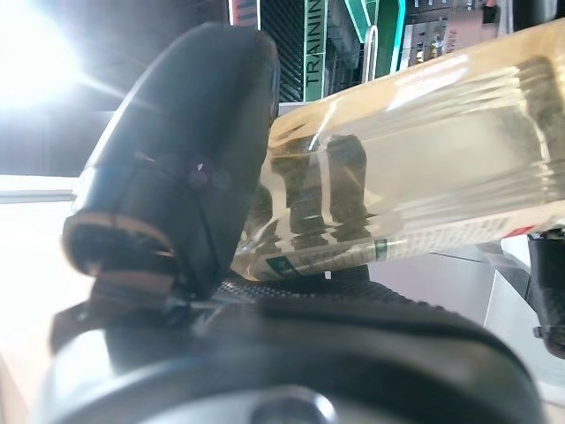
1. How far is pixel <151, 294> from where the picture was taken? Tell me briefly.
Estimated at 5.1 centimetres.
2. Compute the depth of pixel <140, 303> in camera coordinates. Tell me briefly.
Depth: 5.2 centimetres.
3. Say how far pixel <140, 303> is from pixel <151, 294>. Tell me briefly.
Roughly 0.3 centimetres.
